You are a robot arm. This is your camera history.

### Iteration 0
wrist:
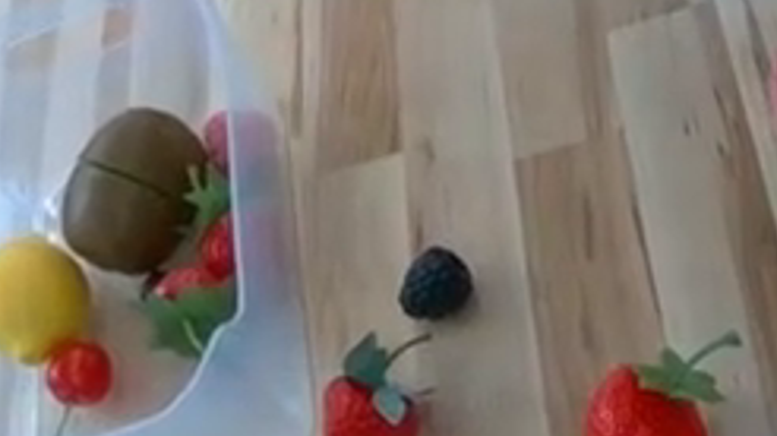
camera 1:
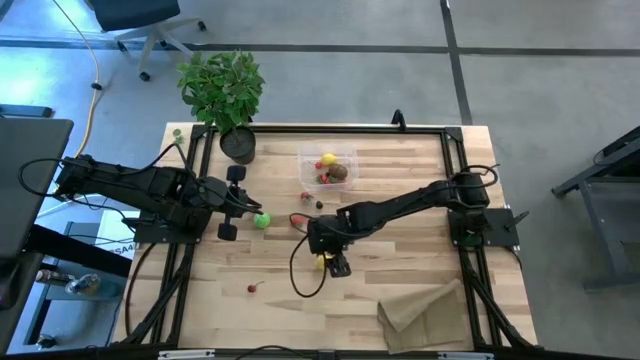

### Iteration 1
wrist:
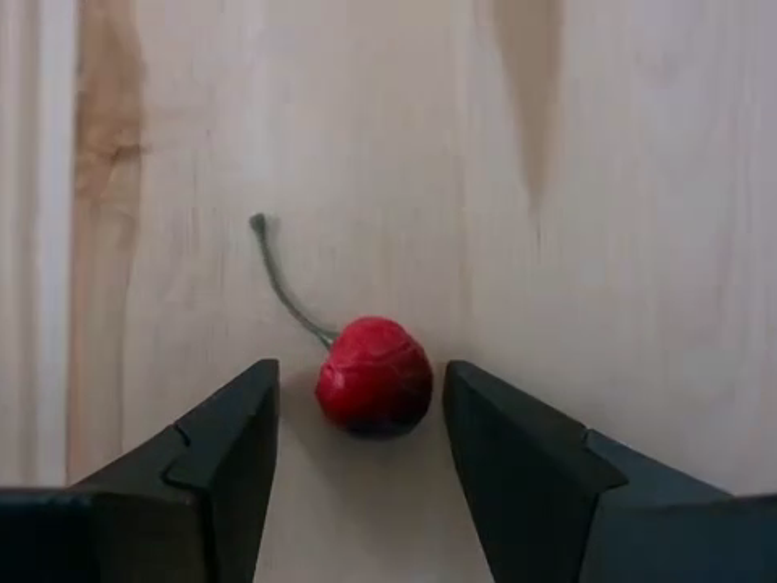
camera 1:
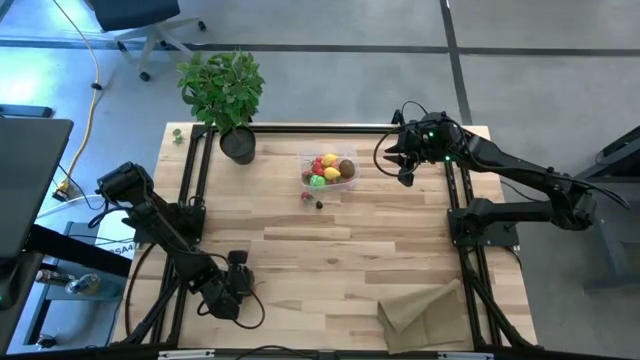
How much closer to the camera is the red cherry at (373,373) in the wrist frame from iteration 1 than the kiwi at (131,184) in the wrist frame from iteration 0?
28.3 cm
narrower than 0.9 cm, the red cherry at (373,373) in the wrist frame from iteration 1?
no
